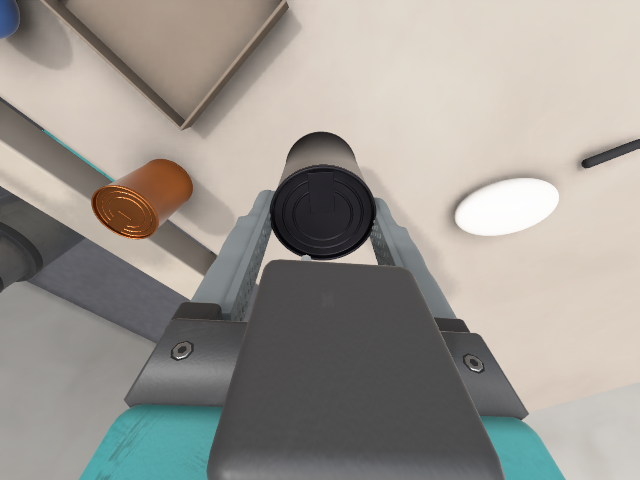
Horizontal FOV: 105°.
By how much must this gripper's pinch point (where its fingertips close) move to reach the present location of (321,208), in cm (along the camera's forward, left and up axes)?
(-2.6, 0.0, -0.5)

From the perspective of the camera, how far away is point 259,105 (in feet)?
0.910

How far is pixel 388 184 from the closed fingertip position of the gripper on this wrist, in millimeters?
194

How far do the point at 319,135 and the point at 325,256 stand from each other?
9.6 cm

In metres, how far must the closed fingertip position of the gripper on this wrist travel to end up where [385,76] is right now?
0.191

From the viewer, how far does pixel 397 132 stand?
0.295m

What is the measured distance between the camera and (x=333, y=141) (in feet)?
0.587

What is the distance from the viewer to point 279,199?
0.140 m

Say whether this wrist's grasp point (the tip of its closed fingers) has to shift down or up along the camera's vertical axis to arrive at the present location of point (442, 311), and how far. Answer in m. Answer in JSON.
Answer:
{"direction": "down", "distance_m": 0.048}

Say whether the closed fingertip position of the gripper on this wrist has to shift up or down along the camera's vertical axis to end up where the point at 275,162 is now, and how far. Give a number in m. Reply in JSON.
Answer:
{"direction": "up", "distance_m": 0.075}

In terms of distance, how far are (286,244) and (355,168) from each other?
0.203 ft

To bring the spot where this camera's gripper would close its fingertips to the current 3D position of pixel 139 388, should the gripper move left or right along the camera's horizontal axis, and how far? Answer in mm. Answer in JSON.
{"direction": "left", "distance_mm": 37}

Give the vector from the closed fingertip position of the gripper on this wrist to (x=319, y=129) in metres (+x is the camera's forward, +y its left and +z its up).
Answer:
(0.125, 0.002, 0.107)

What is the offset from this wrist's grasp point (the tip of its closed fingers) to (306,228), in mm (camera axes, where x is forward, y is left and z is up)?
(-17, 10, -16)

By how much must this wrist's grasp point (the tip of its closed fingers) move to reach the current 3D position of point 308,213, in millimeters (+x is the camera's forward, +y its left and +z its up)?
(-22, 8, -8)

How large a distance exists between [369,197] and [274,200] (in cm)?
5.3

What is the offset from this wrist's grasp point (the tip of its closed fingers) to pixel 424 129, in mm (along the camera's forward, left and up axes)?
(126, -122, 108)

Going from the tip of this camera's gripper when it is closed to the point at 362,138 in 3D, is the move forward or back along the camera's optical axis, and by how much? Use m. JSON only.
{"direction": "forward", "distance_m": 0.131}

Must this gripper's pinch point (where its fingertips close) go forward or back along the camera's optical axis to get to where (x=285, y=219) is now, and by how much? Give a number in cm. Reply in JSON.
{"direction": "back", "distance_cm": 2.0}

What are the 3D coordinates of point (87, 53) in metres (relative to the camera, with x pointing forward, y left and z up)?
(0.250, 0.235, 0.188)
